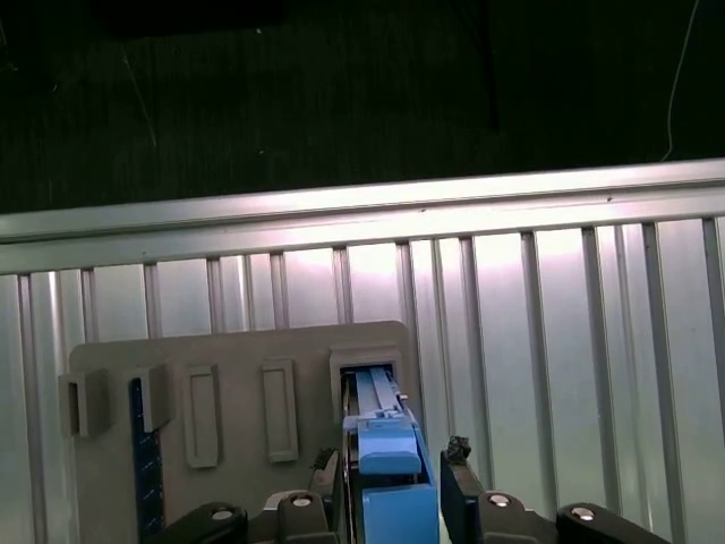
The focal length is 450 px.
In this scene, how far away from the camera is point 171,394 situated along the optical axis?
26.3 cm

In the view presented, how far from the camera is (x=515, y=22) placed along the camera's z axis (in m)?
1.13

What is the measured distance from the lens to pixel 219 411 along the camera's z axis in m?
0.26

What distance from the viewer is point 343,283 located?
0.924ft

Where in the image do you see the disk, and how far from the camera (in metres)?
[378, 398], 0.180 metres

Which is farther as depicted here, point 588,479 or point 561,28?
point 561,28

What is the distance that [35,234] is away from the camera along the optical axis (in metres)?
0.28

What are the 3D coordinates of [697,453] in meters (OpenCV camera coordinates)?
(0.212, 0.112, 0.280)

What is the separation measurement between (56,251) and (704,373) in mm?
416

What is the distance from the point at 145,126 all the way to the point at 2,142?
13.80 inches

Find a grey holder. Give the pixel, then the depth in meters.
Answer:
[239, 353], 0.268 meters

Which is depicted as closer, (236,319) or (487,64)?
(236,319)

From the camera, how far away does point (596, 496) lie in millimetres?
278

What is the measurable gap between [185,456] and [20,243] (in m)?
0.17

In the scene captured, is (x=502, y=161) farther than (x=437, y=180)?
Yes

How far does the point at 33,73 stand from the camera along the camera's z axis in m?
1.08

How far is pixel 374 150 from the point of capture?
1096 millimetres

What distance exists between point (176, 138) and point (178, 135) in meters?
0.01

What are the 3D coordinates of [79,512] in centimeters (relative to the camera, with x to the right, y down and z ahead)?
(-17.0, 14.2, 26.6)

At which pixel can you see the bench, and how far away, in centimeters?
(545, 340), 28.2 centimeters
